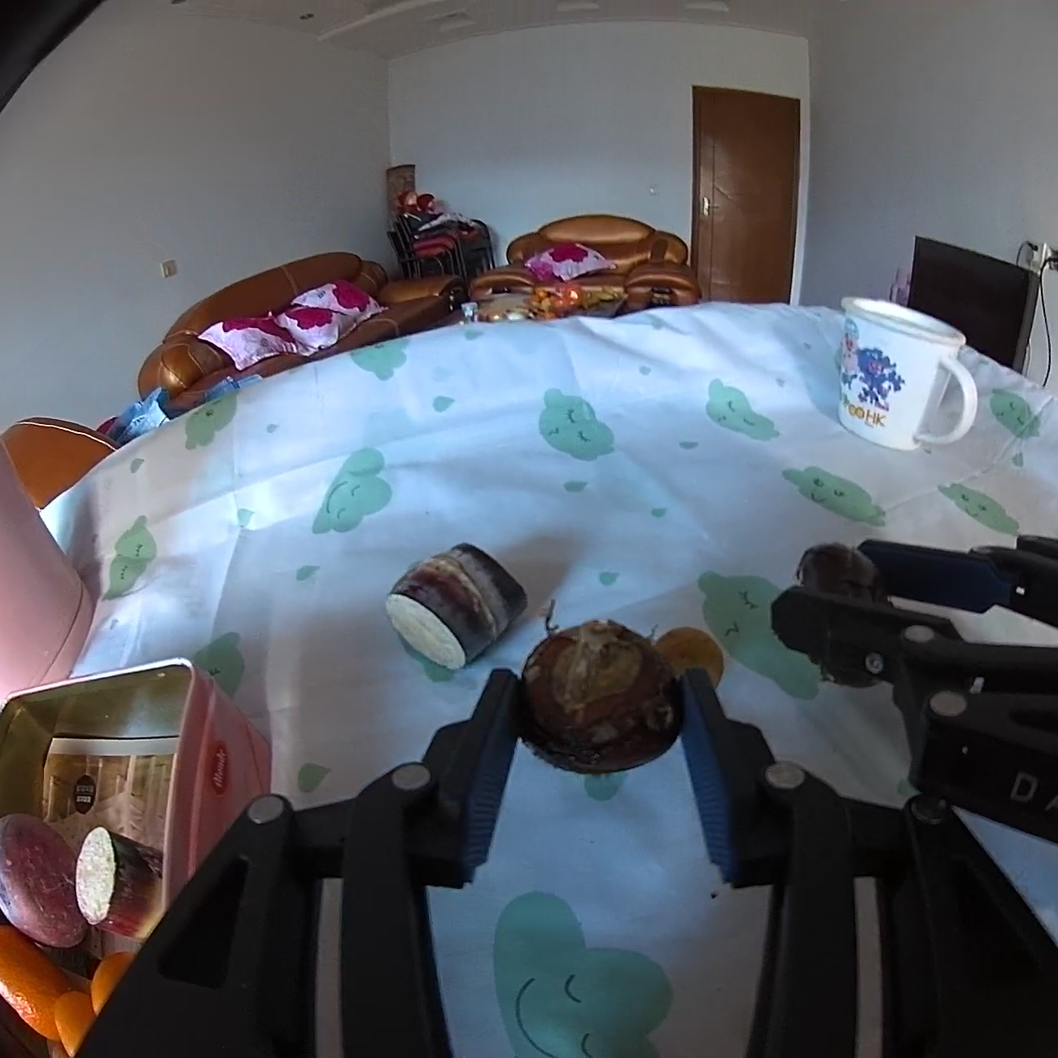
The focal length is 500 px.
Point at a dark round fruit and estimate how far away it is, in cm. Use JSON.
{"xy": [601, 696], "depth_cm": 10.6}
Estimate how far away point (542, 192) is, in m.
3.25
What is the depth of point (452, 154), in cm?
304.7
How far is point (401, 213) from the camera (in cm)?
309.0
